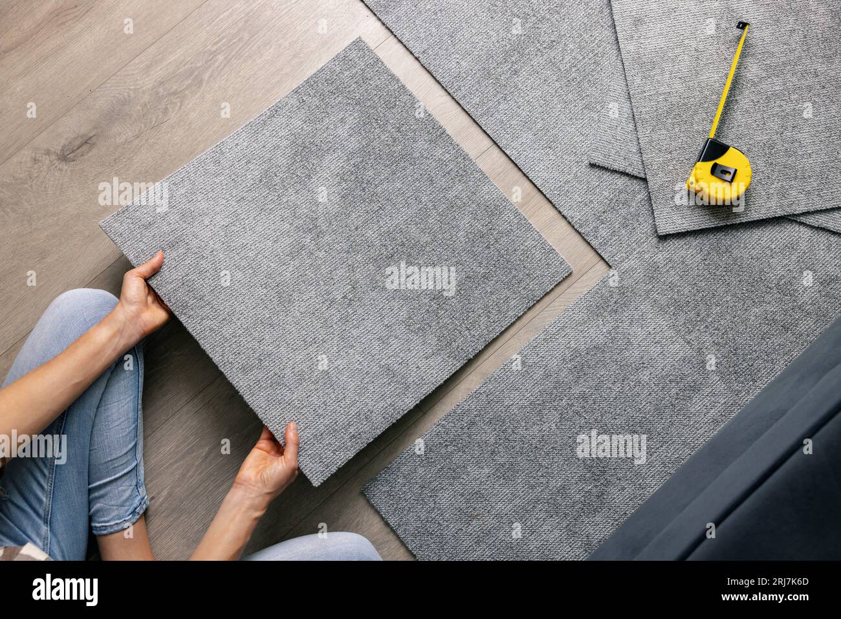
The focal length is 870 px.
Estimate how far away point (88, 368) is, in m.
0.861
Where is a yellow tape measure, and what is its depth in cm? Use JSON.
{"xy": [720, 156], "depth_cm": 95.2}
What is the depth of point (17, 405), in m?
0.829
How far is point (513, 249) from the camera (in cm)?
95.4
